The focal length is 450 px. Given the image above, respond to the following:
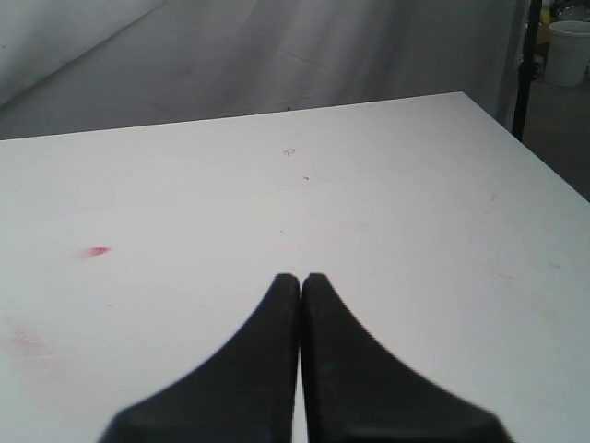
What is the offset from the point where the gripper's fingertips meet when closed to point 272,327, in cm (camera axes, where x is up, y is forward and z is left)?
(1.0, -3.3, 0.6)

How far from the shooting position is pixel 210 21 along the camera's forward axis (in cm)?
88.0

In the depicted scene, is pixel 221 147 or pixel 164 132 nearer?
pixel 221 147

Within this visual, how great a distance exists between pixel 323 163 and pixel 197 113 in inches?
20.39

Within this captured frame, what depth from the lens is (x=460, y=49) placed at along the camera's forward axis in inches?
38.83

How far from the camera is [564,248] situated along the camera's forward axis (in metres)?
0.39

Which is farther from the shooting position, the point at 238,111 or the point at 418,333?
the point at 238,111

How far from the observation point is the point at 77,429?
0.28m

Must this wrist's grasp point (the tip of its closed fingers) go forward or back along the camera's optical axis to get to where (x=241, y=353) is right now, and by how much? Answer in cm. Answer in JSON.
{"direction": "back", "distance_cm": 4.3}

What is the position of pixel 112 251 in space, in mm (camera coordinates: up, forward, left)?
(-45, 429, 170)

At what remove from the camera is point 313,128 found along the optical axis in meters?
0.62

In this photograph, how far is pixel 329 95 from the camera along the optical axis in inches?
39.36

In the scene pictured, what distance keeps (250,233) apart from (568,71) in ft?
8.62

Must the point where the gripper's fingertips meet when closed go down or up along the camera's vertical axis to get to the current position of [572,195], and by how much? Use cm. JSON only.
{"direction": "up", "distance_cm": 4.1}

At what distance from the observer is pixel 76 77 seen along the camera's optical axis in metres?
0.89

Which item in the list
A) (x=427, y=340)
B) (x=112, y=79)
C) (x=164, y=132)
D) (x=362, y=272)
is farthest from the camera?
(x=112, y=79)

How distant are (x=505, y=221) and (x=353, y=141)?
0.723 feet

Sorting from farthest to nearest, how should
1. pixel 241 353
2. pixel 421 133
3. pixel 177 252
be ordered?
pixel 421 133 > pixel 177 252 > pixel 241 353

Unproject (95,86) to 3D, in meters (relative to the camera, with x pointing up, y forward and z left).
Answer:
(0.231, 0.906, 0.393)

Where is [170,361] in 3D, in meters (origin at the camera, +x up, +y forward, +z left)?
(-0.111, 0.322, 0.087)

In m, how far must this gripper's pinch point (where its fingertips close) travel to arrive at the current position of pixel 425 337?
0.23

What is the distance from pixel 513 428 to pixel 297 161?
14.15 inches

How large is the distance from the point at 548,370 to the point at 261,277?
0.22 meters

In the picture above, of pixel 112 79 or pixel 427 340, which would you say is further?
pixel 112 79

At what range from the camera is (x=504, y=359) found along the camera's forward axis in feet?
1.00

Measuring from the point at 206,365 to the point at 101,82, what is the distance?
3.102 feet

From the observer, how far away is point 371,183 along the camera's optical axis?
19.62 inches
